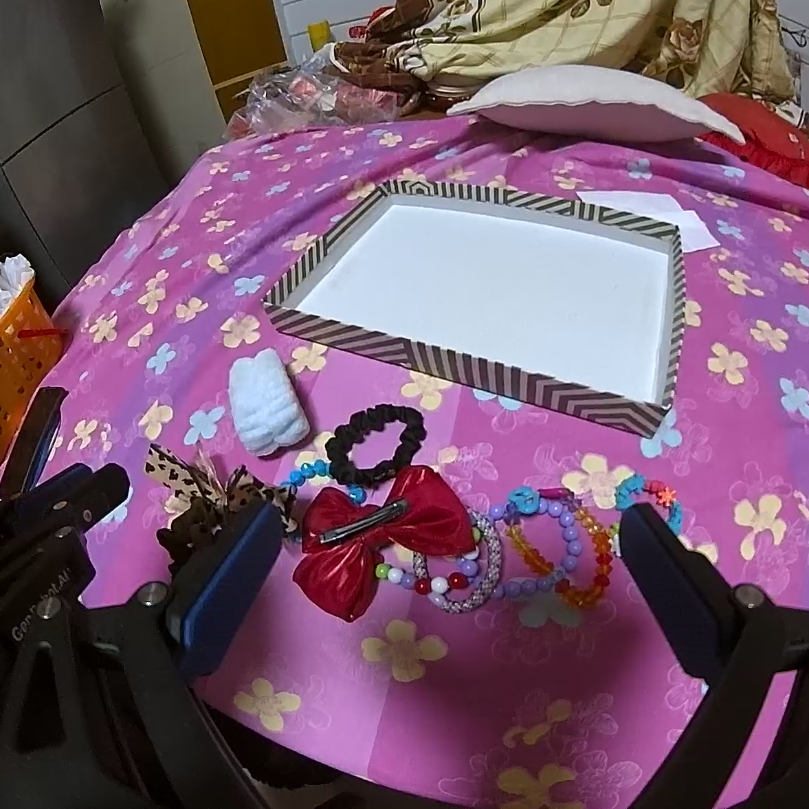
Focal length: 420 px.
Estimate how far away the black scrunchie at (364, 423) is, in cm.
28.3
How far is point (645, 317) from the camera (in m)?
0.324
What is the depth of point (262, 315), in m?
0.383
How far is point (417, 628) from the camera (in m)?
0.207
